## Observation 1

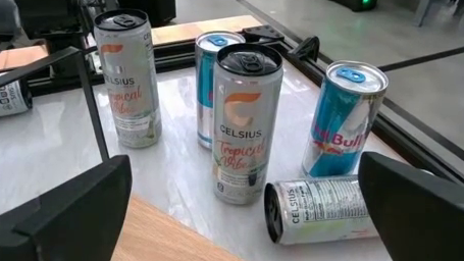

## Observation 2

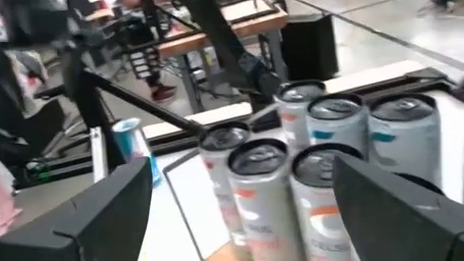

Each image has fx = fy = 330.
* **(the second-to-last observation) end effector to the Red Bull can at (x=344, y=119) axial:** 175 mm
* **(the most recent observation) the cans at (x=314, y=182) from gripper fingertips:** 138 mm
